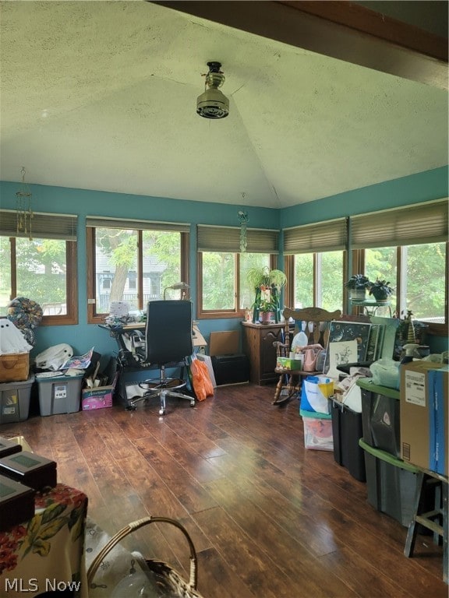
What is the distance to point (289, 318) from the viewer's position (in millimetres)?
5082

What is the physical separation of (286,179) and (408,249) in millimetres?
1735

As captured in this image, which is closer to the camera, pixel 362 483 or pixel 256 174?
pixel 362 483

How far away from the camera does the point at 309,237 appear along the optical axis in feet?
16.8

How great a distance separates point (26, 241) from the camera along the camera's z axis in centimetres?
433

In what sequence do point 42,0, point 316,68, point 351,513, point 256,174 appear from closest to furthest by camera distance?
point 42,0
point 351,513
point 316,68
point 256,174

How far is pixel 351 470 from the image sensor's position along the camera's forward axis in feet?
8.86

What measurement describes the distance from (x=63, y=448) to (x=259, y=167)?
145 inches

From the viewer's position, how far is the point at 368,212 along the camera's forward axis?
4.25m

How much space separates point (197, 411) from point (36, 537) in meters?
3.27

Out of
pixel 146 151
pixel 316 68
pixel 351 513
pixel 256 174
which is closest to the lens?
pixel 351 513

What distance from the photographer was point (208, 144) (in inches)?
168

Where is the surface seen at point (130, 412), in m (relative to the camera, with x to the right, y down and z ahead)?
(-0.98, 1.19, 4.14)

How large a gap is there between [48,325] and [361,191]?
3752 millimetres

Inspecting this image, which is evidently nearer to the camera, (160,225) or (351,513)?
(351,513)

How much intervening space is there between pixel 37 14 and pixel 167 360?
118 inches

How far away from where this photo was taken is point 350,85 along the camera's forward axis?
299 centimetres

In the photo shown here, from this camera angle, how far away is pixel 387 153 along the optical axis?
3.66 metres

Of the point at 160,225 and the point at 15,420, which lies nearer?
the point at 15,420

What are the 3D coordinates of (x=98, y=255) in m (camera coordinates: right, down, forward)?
(-1.49, -0.51, 4.70)

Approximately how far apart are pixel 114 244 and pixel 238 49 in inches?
106

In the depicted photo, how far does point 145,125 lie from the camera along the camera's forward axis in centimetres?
379

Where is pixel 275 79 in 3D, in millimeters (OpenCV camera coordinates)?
(402, -1735, 3121)
